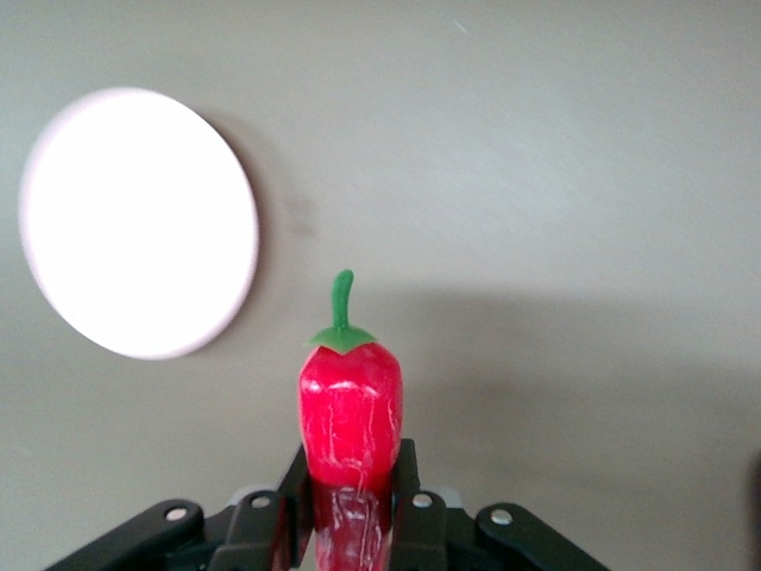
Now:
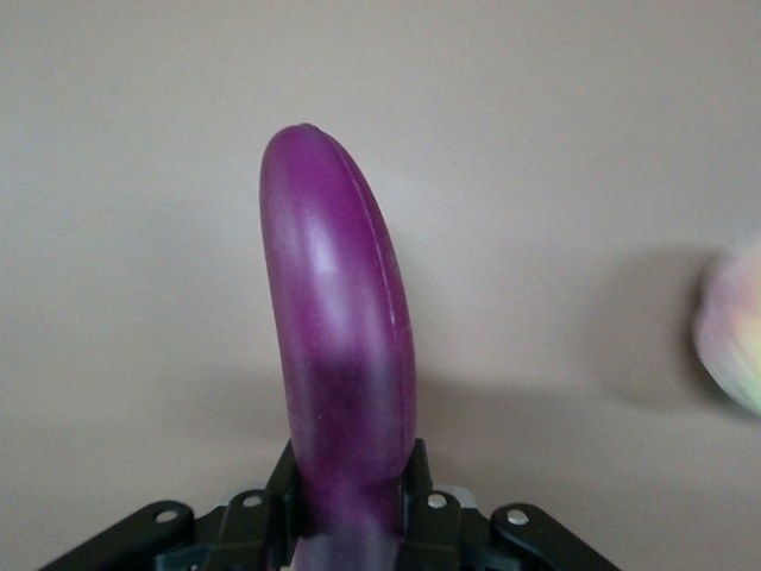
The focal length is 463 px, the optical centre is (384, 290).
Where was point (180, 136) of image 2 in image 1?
[543, 296]
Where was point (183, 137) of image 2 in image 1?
[546, 297]
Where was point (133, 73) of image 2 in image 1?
[506, 251]
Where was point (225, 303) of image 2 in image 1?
[580, 413]
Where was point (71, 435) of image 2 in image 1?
[472, 494]
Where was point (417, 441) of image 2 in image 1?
on the gripper
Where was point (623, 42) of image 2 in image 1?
out of view
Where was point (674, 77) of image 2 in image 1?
out of view
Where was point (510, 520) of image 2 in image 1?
on the gripper
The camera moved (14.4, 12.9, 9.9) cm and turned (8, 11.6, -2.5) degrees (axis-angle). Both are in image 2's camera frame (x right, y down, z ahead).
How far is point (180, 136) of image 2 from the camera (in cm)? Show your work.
In image 1: (543, 296)
Lens distortion: small
With the camera's turn undone = (543, 296) rotated by (-8, -11.6, 2.5) degrees = (443, 364)
Disparity in x = 443 - 180 = 263 px
Pixels from centre = 443 - 384 = 59 px
Depth = (focal length * move right - pixels from centre * move ahead) / disparity = (463 * 14.4 - 59 * 9.9) / 263 = (6667.2 - 584.1) / 263 = 6083.1 / 263 = 23.1 cm
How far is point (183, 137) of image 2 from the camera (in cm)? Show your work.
In image 1: (546, 297)
Lens distortion: small
With the camera's turn undone = (546, 297) rotated by (-8, -11.6, 2.5) degrees = (446, 365)
Disparity in x = 446 - 183 = 263 px
Pixels from centre = 446 - 384 = 62 px
Depth = (focal length * move right - pixels from centre * move ahead) / disparity = (463 * 14.4 - 62 * 9.9) / 263 = (6667.2 - 613.8) / 263 = 6053.4 / 263 = 23.0 cm
